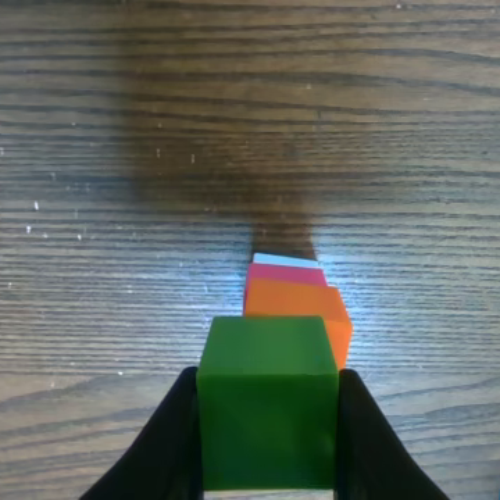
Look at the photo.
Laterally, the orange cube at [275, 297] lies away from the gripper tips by 0.002 m to the right.
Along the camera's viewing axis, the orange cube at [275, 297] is 0.132 m out.
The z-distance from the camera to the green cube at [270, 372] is 0.085 m.
